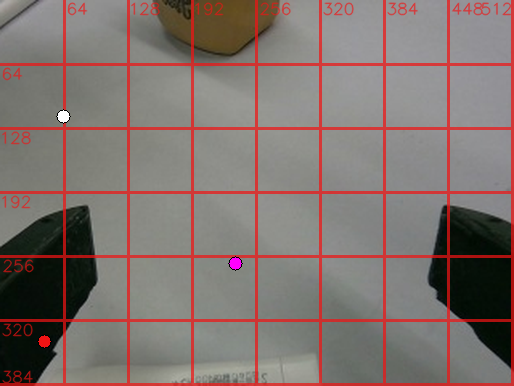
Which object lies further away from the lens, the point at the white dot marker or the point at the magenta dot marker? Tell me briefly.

The point at the white dot marker, I'd say.

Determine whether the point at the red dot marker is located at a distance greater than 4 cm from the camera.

yes

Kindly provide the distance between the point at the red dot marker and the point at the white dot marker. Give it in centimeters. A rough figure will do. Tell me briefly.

Around 17 cm.

